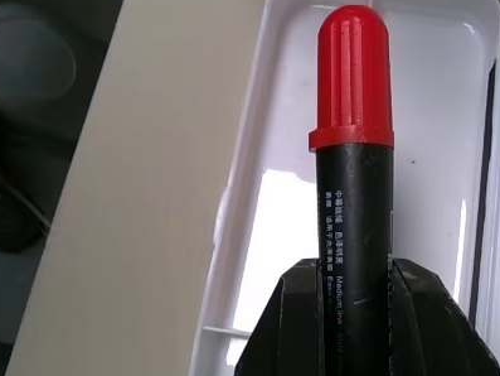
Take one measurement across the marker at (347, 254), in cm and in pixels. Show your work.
Real size ~ 1.5 cm
Opposite edges: (320, 255), (390, 254)
Size in the image = sqrt((390 - 320)**2 + (255 - 254)**2) = 70 px
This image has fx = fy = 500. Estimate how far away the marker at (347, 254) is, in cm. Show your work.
Depth = focal length * real size / size in the image = 500 * 1.5 / 70 = 10.7 cm
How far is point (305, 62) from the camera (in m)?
0.182
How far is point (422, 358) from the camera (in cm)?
8.4
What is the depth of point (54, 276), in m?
0.172
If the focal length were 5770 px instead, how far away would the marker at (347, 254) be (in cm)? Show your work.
Depth = focal length * real size / size in the image = 5770 * 1.5 / 70 = 123.6 cm
